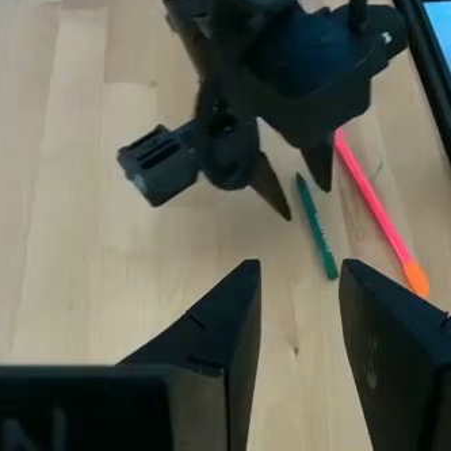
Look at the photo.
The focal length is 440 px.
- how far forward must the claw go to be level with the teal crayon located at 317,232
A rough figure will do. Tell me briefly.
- I'd say 21 cm.
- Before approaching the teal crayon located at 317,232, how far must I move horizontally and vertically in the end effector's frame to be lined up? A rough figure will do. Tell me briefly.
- You'd move 3 cm to the right and 7 cm down.
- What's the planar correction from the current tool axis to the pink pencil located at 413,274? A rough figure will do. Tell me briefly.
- Shift 10 cm to the right and 9 cm down.
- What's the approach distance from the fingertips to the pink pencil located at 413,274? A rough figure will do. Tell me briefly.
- 18 cm forward.
